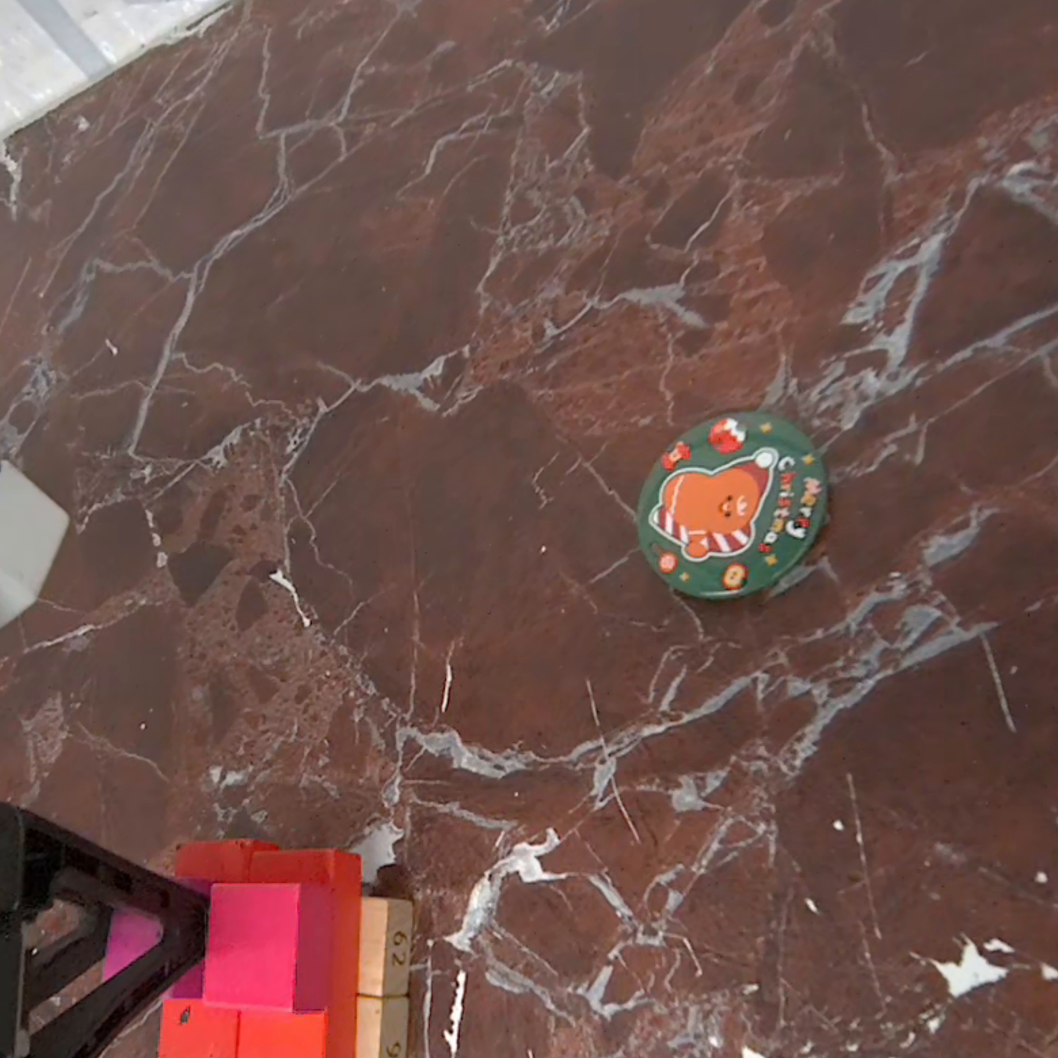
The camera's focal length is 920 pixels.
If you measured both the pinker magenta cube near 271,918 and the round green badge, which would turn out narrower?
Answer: pinker magenta cube
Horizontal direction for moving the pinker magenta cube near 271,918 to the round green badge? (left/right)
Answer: right
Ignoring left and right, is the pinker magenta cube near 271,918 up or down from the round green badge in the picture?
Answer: down
